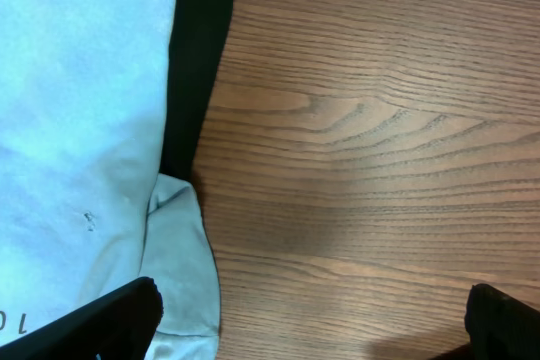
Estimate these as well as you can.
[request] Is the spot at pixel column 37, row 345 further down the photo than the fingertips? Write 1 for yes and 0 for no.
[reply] 1.
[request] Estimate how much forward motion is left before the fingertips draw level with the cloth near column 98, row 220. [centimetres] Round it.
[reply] About 11 cm.
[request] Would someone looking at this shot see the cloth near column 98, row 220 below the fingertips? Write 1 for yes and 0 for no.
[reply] 0.
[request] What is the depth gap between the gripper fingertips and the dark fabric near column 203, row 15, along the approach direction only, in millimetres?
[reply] About 171 mm.
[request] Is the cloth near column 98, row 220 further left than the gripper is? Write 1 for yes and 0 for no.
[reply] 1
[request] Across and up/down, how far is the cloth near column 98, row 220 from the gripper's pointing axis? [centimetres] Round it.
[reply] Left by 15 cm, down by 5 cm.
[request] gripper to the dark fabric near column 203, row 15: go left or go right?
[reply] Left.
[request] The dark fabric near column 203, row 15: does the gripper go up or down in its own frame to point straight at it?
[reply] Up.
